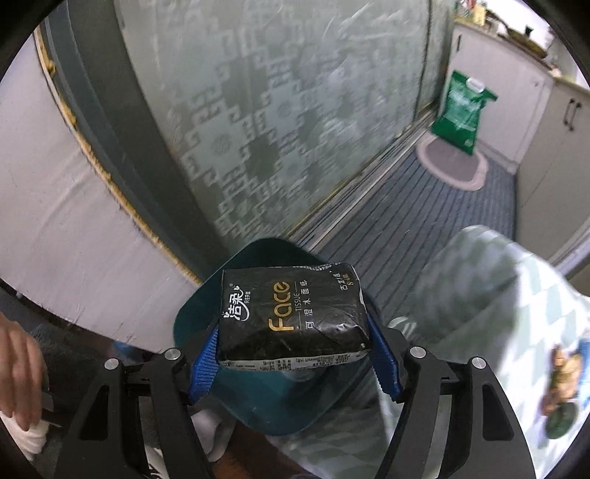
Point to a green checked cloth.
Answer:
[490,295]

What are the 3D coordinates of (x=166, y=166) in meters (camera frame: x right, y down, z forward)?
(-0.135, -0.086, 0.198)

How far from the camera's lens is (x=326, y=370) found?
45.2 centimetres

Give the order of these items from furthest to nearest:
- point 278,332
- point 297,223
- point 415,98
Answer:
point 415,98 > point 297,223 > point 278,332

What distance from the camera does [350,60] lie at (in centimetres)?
29.5

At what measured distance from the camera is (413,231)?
0.654 metres

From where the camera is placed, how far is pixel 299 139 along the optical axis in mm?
347

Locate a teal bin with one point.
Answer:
(266, 402)

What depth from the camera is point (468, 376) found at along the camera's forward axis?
55 mm

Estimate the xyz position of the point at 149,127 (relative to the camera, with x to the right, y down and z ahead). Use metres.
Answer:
(-0.137, -0.113, 0.157)

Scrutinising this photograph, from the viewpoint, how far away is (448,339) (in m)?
0.187

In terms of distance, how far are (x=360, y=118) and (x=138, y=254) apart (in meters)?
0.505

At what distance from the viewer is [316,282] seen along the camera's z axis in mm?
113

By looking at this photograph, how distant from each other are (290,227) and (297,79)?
31.3cm

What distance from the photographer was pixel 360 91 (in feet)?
1.243

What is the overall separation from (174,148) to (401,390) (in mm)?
264

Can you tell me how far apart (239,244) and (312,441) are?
1.071 ft

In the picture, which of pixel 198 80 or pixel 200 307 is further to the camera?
pixel 200 307

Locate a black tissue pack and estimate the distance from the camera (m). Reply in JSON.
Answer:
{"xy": [293, 319], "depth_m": 0.097}
